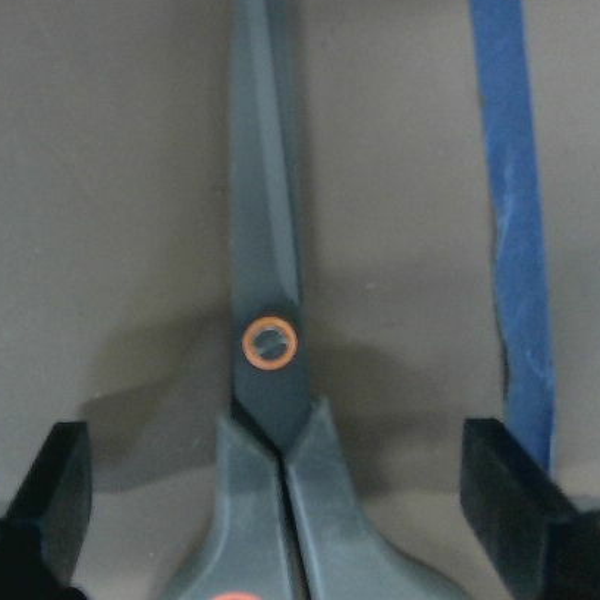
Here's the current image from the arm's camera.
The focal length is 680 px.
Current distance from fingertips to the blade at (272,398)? 0.033 metres
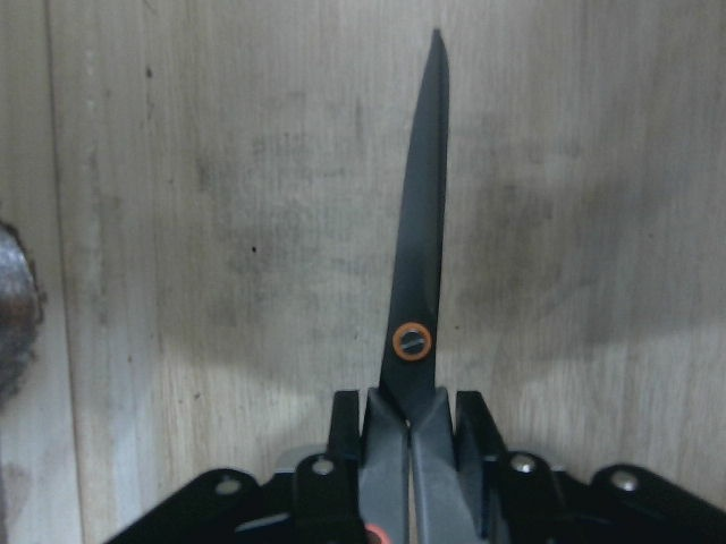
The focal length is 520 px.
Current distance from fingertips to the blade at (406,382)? 0.035 metres
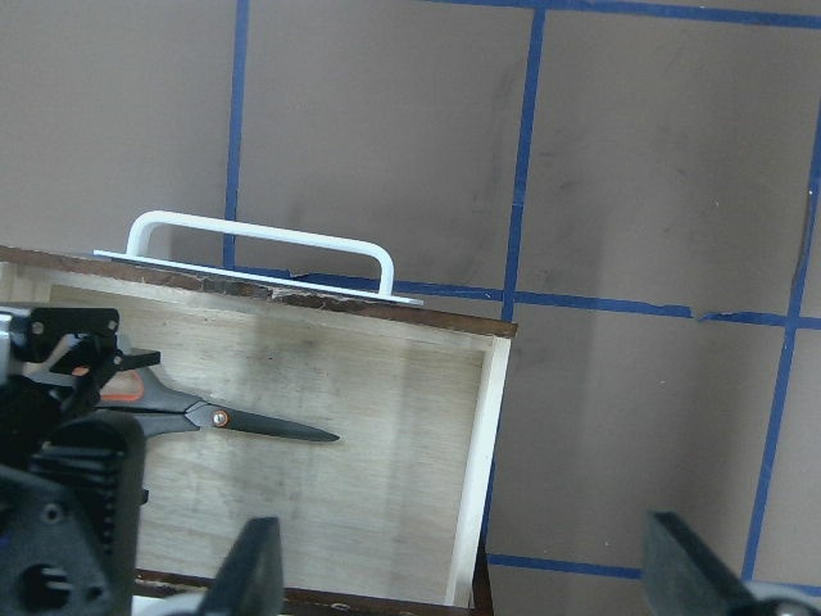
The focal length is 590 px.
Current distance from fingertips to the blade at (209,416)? 0.276 metres
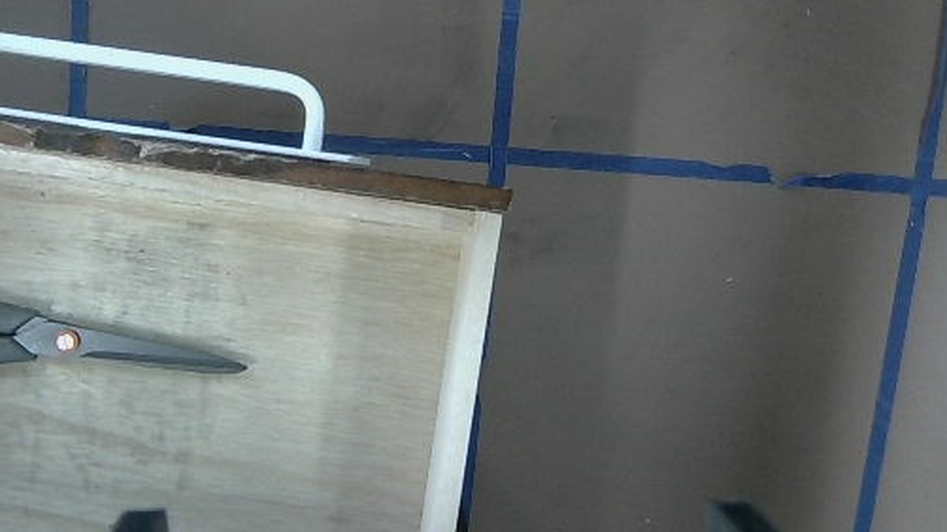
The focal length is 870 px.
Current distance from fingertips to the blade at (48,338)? 0.271 metres
